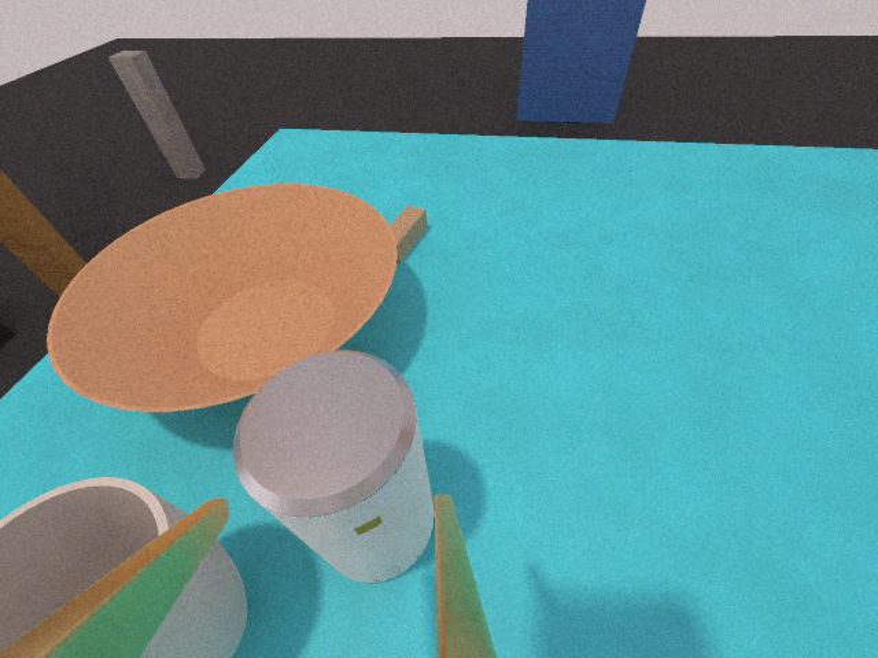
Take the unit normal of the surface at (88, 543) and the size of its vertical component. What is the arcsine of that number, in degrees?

3

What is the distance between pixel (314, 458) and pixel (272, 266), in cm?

28.1

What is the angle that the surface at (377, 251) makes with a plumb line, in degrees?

43

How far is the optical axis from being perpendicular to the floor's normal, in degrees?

49

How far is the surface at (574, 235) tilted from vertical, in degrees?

90

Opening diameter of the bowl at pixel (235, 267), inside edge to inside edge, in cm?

22.9

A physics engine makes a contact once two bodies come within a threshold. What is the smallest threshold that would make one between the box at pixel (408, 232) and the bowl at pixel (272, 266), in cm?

3.4

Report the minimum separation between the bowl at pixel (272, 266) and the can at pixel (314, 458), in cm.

3.7

